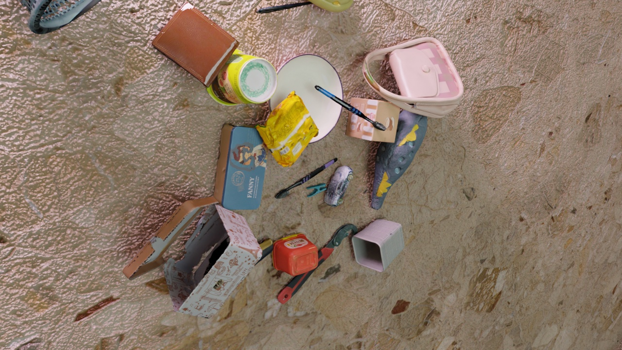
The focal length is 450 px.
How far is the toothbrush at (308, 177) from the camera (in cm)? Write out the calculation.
Opposite edges: (274, 197), (337, 160)
Real size across the line of sight ~ 16.8 cm
Apparent size = sqrt((337 - 274)**2 + (197 - 160)**2) = 73 px
Distance = focal length * real size / apparent size = 450 * 16.8 / 73 = 103.6 cm
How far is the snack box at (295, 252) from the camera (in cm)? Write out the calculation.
Opposite edges: (271, 255), (318, 255)
Real size across the line of sight ~ 10.7 cm
Apparent size = 318 - 271 = 47 px
Distance = focal length * real size / apparent size = 450 * 10.7 / 47 = 102.4 cm
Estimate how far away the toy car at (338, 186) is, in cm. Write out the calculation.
Opposite edges: (346, 165), (329, 205)
Real size across the line of sight ~ 10.3 cm
Apparent size = sqrt((346 - 329)**2 + (205 - 165)**2) = 43 px
Distance = focal length * real size / apparent size = 450 * 10.3 / 43 = 107.8 cm
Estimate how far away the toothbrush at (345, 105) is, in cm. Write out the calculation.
Opposite edges: (314, 86), (385, 130)
Real size across the line of sight ~ 18.2 cm
Apparent size = sqrt((385 - 314)**2 + (130 - 86)**2) = 84 px
Distance = focal length * real size / apparent size = 450 * 18.2 / 84 = 97.5 cm
